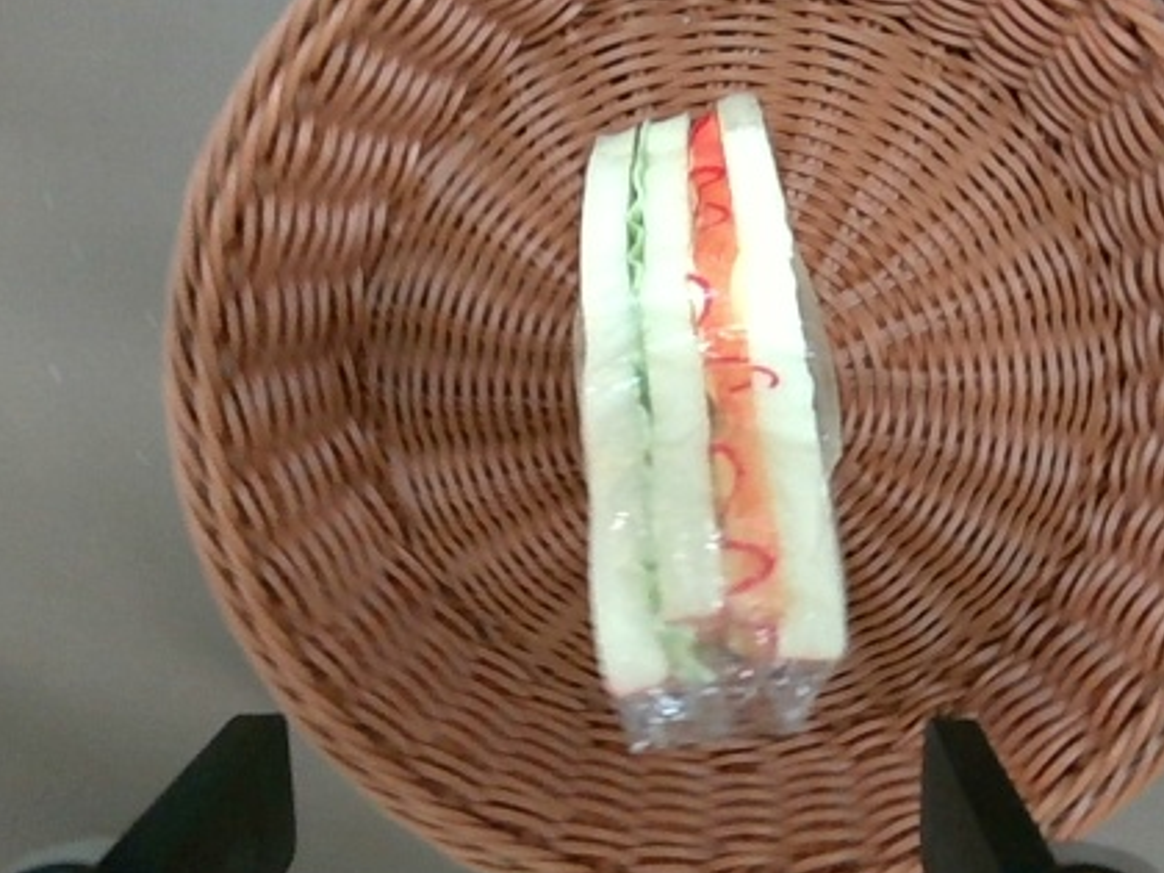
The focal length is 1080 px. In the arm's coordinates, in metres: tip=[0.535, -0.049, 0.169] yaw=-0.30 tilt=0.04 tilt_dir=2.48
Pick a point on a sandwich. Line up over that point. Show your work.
Sandwich: at (702, 419)
Going straight down, the gripper lands at: (636, 644)
Error right in the image ≈ 0.012 m
Error up in the image ≈ 0.038 m
Image right, in the arm's axes = (cos(yaw), sin(yaw)) = (cos(-0.30), sin(-0.30)) = (0.955, -0.296)
Image up, in the arm's axes = (-sin(yaw), cos(yaw)) = (0.296, 0.955)
Move = error right × image right + error up × image up = 0.012 × (0.955, -0.296) + 0.038 × (0.296, 0.955) = (0.023, 0.033) m
New position = tip + move = (0.535, -0.049) + (0.023, 0.033) = (0.558, -0.016) m
Length of the move = √(0.023² + 0.033²) = 0.040 m
Lined up already (within 0.02 m)? 0.040 ≥ 0.02, so no
